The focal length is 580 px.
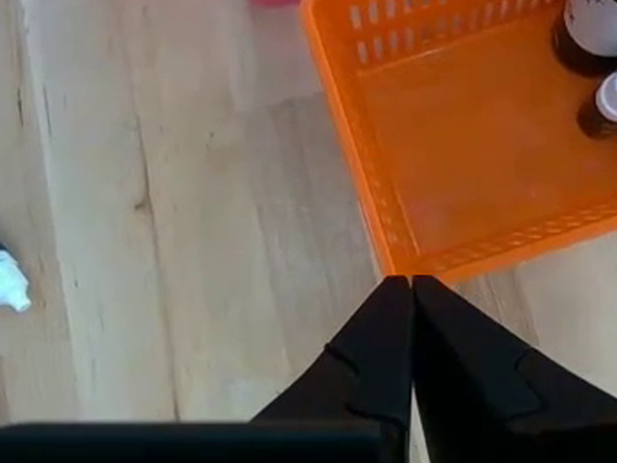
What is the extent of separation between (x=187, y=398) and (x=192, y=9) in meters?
0.17

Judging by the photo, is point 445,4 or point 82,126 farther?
point 82,126

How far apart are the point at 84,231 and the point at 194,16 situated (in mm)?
109

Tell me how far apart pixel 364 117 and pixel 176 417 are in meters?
0.15

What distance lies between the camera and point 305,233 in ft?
0.82

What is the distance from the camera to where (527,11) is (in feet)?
0.78

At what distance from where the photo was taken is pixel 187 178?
26.2 cm

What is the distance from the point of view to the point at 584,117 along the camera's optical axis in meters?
0.23

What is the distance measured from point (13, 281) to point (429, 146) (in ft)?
0.60

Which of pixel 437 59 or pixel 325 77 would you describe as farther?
pixel 437 59

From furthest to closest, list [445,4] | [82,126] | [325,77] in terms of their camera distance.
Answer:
[82,126] > [445,4] > [325,77]

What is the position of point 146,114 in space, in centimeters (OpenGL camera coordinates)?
(-7.3, 5.3, -26.9)

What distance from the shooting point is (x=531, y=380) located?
65 mm

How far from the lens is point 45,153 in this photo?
27.3 cm

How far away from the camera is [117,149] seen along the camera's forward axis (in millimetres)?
268

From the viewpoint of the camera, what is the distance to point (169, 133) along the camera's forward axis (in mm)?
266

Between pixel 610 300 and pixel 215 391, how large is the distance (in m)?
0.17

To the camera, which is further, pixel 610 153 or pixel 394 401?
pixel 610 153

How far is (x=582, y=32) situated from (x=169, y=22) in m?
0.18

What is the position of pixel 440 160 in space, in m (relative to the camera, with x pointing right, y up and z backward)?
(0.057, 0.030, -0.243)

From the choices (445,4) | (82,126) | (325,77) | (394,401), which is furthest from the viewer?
(82,126)

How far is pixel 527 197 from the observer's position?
236 mm

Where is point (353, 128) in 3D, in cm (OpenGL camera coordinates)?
(1.6, 3.6, -20.1)
